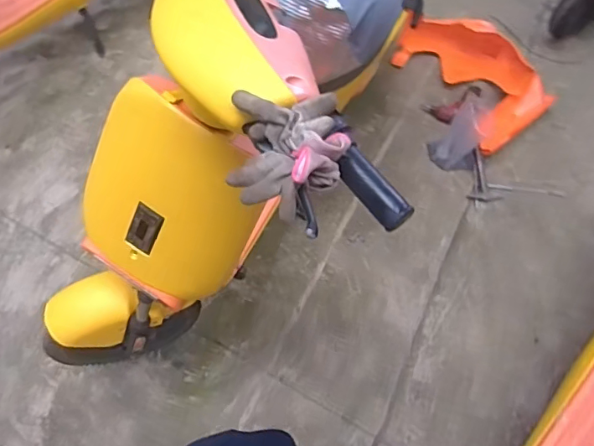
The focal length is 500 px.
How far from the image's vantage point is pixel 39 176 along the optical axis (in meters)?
1.59

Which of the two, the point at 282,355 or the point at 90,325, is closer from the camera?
the point at 90,325

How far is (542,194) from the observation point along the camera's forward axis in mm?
1631

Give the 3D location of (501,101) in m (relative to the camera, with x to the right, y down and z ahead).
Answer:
(0.658, -0.391, 1.639)

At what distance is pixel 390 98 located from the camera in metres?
1.74

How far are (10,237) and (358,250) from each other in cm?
107.5

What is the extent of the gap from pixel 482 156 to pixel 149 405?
4.045ft

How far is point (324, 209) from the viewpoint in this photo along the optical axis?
155.8cm

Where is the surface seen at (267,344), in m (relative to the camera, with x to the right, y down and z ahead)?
(-0.083, 0.340, 1.394)

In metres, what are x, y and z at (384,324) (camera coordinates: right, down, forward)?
(0.247, 0.287, 1.416)

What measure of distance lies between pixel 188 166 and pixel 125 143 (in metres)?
0.12

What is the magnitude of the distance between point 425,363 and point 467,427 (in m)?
0.18

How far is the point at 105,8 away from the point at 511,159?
1547mm

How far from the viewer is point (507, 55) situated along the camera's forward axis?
1.67 metres

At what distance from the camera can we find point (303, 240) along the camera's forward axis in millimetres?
1576

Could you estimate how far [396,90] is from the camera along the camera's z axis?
1.75 meters

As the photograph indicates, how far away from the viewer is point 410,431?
1.30m

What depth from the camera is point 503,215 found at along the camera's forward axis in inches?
60.96

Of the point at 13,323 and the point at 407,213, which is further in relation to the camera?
the point at 13,323

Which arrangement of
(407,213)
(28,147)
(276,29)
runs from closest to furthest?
(407,213) → (276,29) → (28,147)

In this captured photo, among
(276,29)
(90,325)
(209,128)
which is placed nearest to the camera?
(276,29)

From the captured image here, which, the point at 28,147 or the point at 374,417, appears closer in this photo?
the point at 374,417

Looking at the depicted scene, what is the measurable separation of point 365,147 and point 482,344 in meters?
0.70
